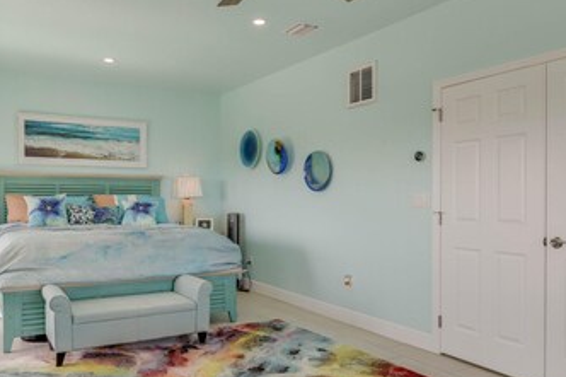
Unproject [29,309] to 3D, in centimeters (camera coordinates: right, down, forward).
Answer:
(-190, 90, 342)

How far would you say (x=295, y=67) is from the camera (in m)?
5.31

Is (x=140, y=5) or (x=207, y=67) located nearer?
(x=140, y=5)

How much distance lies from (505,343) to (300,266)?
2233mm

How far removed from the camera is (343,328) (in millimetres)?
4375

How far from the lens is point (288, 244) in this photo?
5389 millimetres

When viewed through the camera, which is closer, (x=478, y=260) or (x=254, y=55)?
(x=478, y=260)

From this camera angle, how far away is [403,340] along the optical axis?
4.04 metres

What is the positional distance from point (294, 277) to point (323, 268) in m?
0.51

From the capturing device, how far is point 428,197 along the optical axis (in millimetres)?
3873

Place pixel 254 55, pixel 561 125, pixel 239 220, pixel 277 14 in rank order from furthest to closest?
pixel 239 220 → pixel 254 55 → pixel 277 14 → pixel 561 125

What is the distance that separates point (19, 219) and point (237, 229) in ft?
8.33

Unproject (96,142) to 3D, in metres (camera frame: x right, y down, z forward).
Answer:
(-2.33, -0.57, 5.78)

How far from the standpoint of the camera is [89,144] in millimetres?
5737

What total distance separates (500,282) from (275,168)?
275 centimetres

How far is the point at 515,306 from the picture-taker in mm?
3336

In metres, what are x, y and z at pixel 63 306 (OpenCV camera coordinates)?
(-1.49, 0.80, 3.14)

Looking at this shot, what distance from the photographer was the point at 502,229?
3420mm

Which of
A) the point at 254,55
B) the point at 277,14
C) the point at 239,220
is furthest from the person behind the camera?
the point at 239,220

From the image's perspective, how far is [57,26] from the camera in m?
3.88

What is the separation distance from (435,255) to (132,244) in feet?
7.86

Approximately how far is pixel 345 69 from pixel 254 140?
1.66 m

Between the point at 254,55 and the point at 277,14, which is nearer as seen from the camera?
the point at 277,14
